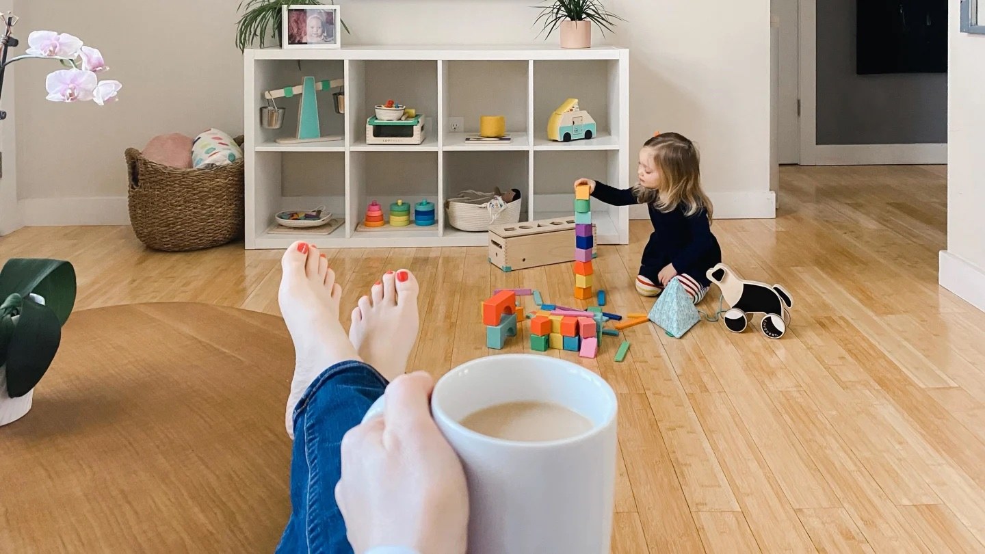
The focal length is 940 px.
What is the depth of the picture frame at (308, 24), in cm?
330.7
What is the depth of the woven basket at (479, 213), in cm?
339.6
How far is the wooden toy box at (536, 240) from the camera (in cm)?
306.1
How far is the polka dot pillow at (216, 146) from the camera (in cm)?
335.7
